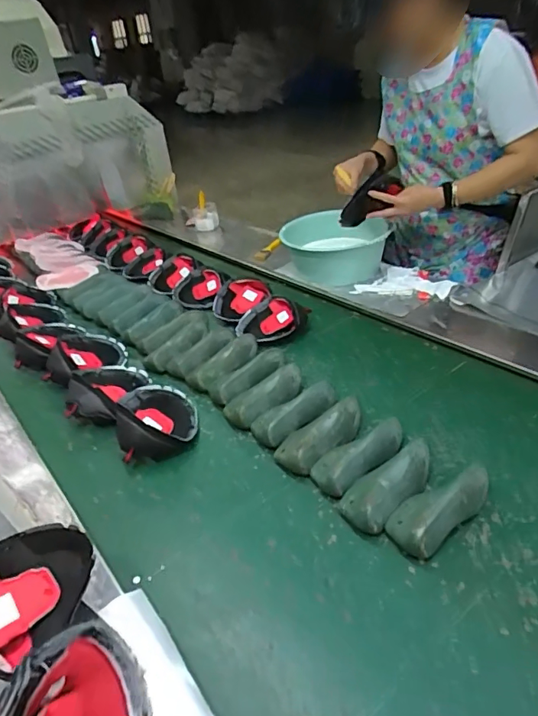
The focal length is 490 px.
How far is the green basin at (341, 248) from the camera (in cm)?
145.0
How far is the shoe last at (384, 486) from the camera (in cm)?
74.1
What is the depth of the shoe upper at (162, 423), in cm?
91.1
